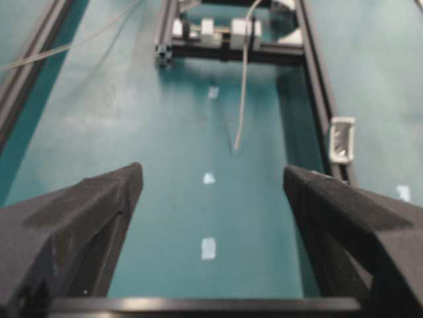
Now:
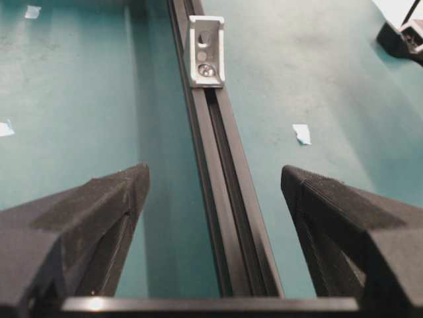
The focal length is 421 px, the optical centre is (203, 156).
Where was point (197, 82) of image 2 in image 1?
[333, 160]
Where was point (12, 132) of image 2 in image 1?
[213, 182]
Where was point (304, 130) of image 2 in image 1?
[405, 190]
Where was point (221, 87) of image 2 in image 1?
[349, 164]
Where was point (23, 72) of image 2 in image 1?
[213, 140]
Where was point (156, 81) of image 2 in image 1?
[299, 149]
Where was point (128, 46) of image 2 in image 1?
[278, 120]
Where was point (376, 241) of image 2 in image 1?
on the gripper
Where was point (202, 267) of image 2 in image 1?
hidden
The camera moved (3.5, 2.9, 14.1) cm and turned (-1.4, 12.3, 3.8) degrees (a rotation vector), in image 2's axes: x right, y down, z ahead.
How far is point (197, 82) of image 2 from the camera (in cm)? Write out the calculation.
In image 1: (333, 160)
Lens distortion: small
Corrected for the turn = (333, 160) rotated by (1.4, -12.3, -3.8) degrees = (239, 144)
Shift in y = 144 - 82 = 62 px
Pixels from centre = 144 - 156 = -12 px
Depth = (focal length * move down - pixels from centre * move ahead) / shift = (421 * 2.9 - (-12) * 14.1) / 62 = (1220.9 - (-169.2)) / 62 = 1390.1 / 62 = 22.4 cm
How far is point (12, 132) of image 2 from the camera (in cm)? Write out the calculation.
In image 1: (213, 182)
Lens distortion: small
Corrected for the turn = (213, 182) rotated by (1.4, -12.3, -3.8) degrees = (123, 174)
Shift in x = 123 - 12 = 111 px
Pixels from centre = 123 - 203 = -80 px
Depth = (focal length * move right - pixels from centre * move ahead) / shift = (421 * 3.5 - (-80) * 14.1) / 111 = (1473.5 - (-1128)) / 111 = 2601.5 / 111 = 23.4 cm
